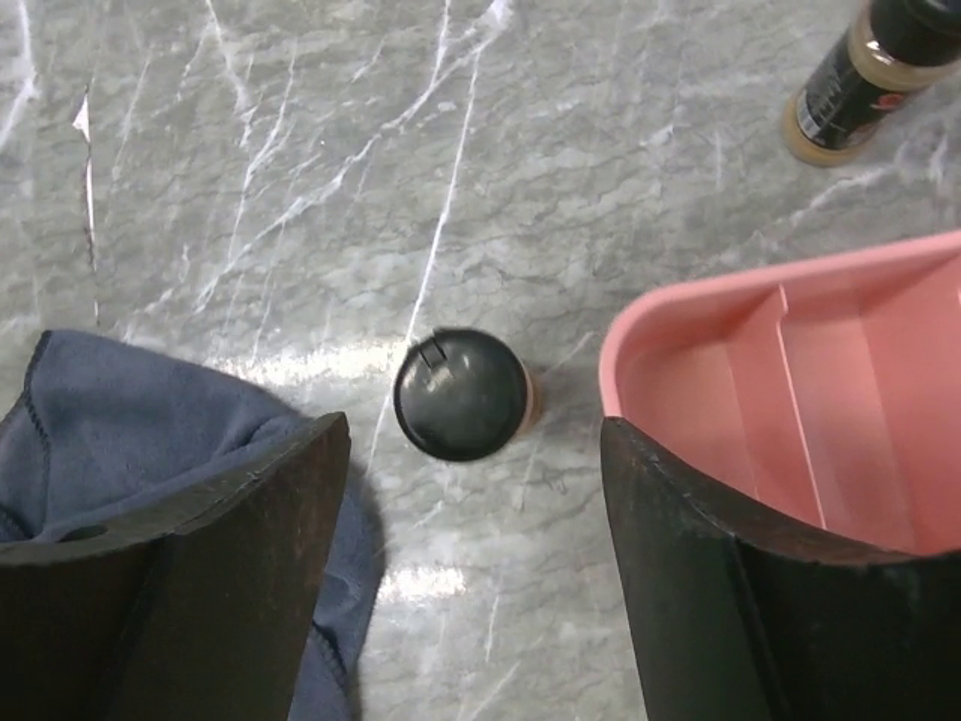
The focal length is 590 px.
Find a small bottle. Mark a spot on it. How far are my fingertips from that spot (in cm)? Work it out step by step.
Where the fingertips would meet: pixel (470, 431), depth ≈ 14.9 cm
Small bottle: pixel (898, 48), depth ≈ 18.8 cm
Forward = object depth - fingertip depth = 18.8 - 14.9 = 3.9 cm
Right of the fingertips ≈ 13.6 cm
Down from the fingertips ≈ -11.8 cm
Distance = sqrt(forward^2 + right^2 + down^2) = sqrt(3.9^2 + 13.6^2 + (-11.8)^2) = 18.4 cm
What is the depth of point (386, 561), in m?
0.280
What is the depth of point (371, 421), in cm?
28.6
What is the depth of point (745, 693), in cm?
6.7
